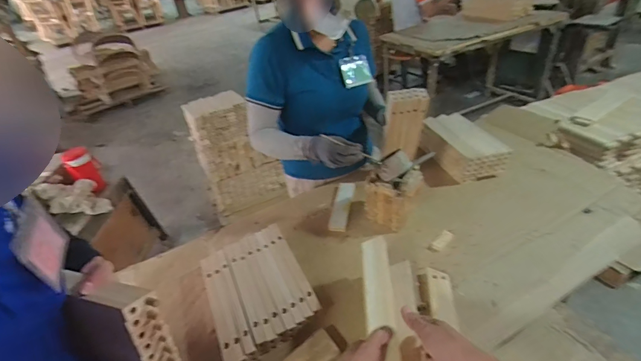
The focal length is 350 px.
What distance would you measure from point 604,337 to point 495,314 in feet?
0.806

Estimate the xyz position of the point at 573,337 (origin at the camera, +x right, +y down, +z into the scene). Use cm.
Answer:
(51.4, 32.0, 71.8)

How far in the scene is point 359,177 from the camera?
972 millimetres

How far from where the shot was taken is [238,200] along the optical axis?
208.8 cm

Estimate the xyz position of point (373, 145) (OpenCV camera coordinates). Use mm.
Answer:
(183, -122, 1223)

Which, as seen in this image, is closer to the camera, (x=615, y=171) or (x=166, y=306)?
(x=166, y=306)

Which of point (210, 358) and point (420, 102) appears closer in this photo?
point (210, 358)

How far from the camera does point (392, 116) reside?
37.53 inches

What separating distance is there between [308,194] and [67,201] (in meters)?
1.090

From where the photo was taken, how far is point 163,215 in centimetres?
220.3

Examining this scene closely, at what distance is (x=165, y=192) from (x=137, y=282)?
1.861 m

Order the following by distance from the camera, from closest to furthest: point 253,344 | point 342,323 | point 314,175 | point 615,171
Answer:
point 253,344 → point 342,323 → point 314,175 → point 615,171

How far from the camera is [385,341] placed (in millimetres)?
550

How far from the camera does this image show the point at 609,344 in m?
0.711

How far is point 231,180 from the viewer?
6.678 feet

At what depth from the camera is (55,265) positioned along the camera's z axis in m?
0.425

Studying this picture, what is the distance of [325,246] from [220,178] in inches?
48.90

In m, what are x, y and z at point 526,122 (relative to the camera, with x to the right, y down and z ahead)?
(0.678, -0.192, 1.162)

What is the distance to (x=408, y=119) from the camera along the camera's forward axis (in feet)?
3.109

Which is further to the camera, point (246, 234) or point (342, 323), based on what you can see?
point (246, 234)

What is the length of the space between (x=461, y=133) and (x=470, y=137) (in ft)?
0.107

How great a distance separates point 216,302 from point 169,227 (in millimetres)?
1593

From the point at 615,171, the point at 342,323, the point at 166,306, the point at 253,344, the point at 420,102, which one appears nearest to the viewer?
the point at 253,344
